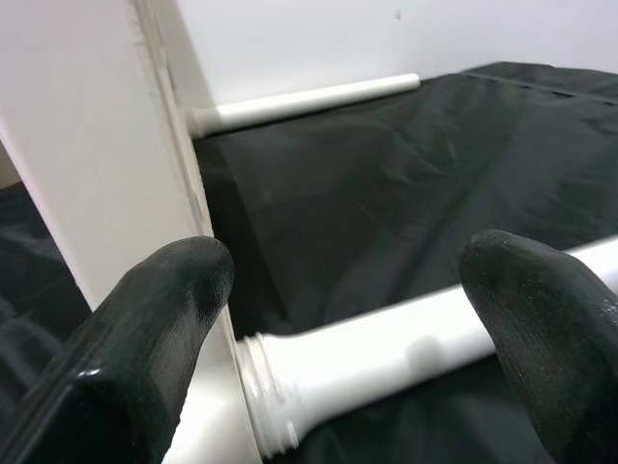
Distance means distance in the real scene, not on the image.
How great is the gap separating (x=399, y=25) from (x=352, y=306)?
516mm

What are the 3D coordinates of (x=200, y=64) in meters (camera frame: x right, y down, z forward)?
(-0.143, -0.220, 0.515)

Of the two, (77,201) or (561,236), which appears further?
(561,236)

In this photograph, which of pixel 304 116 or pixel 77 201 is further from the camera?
pixel 304 116

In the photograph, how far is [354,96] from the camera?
0.561 meters

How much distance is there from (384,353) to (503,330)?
0.072 m

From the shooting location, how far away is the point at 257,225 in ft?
0.986

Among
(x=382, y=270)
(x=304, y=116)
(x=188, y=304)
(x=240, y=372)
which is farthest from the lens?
(x=304, y=116)

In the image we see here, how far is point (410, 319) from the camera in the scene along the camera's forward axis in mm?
158

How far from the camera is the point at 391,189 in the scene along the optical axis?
335mm

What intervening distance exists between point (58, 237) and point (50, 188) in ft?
0.052

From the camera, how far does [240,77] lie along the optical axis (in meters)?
0.536

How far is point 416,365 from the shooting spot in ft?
0.492

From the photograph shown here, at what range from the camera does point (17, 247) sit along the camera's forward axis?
314 mm

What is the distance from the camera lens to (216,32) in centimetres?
50.7

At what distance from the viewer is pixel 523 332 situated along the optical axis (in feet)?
0.245

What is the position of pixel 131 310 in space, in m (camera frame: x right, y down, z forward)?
(-0.029, 0.013, 0.063)

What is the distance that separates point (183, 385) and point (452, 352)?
11.5 cm

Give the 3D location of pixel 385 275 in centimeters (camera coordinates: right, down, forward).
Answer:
(4.5, 2.6, 23.4)

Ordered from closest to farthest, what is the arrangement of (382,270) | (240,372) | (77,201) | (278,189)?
(77,201), (240,372), (382,270), (278,189)

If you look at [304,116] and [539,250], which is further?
[304,116]

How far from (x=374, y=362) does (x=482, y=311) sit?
64mm

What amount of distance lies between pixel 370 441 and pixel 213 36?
0.513 meters
